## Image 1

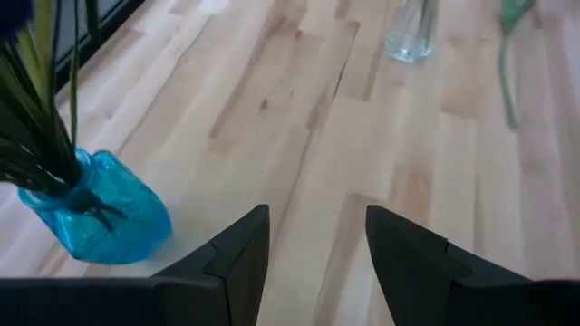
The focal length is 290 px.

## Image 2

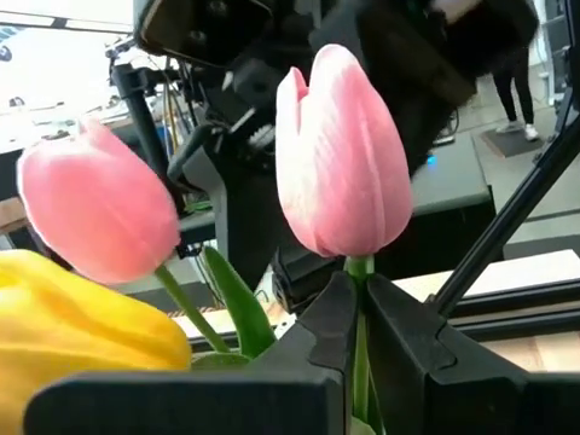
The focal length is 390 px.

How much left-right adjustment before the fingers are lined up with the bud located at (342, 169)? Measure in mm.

Compared with the fingertips, the bud located at (342, 169) sits off to the side by 6 millimeters left.

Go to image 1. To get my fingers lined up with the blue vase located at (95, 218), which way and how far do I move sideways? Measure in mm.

In the left-right direction, the blue vase located at (95, 218) is displaced from the claw by 151 millimeters left.

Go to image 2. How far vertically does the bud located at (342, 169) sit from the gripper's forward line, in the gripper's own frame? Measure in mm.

The end-effector-frame vertical offset from the gripper line to the bud located at (342, 169) comes out to 36 millimeters up.

